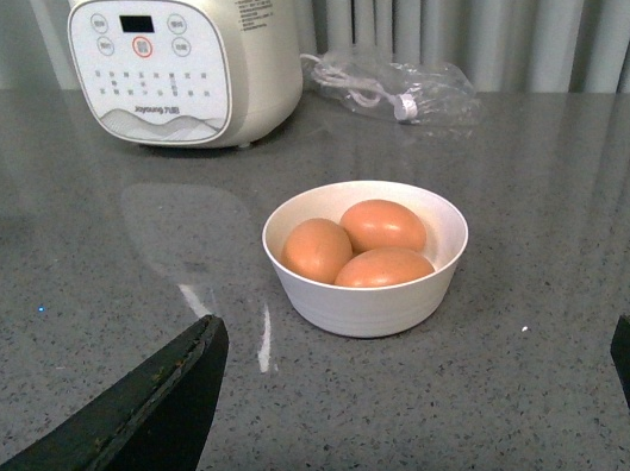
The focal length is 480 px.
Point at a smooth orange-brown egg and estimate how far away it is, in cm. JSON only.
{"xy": [375, 223], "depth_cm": 29.9}
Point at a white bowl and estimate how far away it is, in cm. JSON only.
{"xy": [356, 312], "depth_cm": 24.2}
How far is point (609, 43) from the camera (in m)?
0.670
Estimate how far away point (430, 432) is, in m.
0.214
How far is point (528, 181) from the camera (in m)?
0.440
